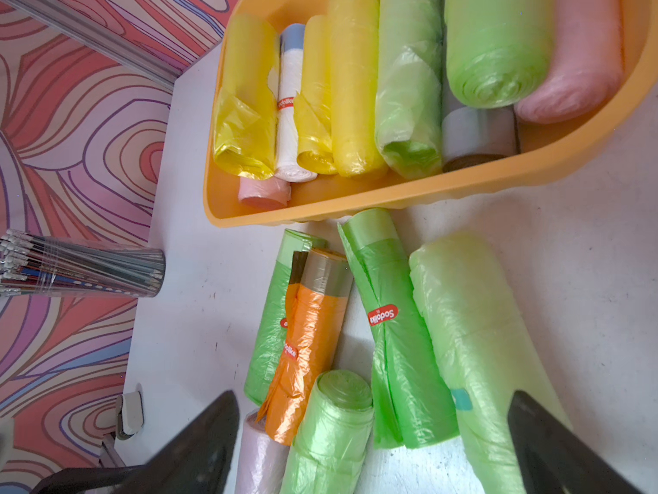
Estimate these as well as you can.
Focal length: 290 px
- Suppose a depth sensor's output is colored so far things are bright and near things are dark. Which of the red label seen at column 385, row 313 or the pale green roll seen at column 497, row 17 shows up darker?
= the pale green roll
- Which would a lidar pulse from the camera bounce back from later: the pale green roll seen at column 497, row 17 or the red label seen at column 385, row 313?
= the red label
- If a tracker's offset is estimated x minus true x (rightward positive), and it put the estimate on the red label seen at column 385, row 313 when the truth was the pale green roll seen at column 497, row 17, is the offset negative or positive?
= negative
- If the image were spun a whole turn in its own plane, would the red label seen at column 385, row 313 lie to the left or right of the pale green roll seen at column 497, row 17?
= left
